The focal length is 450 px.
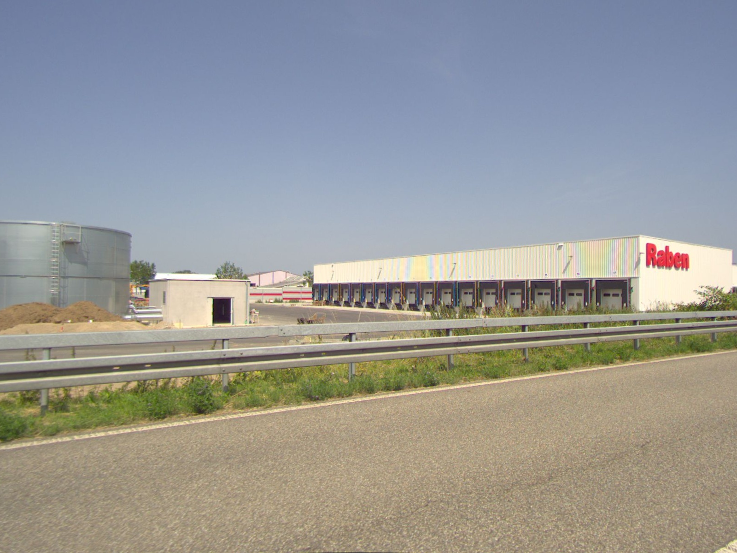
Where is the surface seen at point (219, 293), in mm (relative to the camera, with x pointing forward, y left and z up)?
(39633, 13110, -1418)

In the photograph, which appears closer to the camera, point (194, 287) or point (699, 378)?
point (699, 378)

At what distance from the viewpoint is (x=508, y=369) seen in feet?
25.6

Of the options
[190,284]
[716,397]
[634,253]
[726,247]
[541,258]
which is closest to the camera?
[716,397]

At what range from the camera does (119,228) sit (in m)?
35.5

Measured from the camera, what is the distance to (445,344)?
7.72 m

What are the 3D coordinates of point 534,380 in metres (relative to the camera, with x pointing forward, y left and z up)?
(7.00, -2.55, -1.53)

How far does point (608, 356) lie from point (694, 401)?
3400 millimetres

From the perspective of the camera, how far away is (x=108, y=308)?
27631 millimetres

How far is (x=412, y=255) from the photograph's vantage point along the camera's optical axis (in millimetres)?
74307

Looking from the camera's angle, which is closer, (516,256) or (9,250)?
(9,250)

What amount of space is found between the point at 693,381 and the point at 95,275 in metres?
36.4

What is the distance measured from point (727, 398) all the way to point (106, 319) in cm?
2587

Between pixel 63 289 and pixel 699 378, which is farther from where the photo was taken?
pixel 63 289

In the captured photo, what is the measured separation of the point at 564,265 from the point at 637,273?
25.3 ft

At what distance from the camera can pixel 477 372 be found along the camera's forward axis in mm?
7433

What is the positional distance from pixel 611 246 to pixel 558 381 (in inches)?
1869

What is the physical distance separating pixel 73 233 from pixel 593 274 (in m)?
48.5

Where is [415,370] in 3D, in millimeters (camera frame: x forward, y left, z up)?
(7521, -787, -1501)

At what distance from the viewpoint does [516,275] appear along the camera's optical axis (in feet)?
188

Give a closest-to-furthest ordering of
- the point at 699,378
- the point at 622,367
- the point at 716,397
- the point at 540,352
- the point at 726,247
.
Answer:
1. the point at 716,397
2. the point at 699,378
3. the point at 622,367
4. the point at 540,352
5. the point at 726,247

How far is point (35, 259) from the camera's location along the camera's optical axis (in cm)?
3068

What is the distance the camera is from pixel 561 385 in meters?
6.74
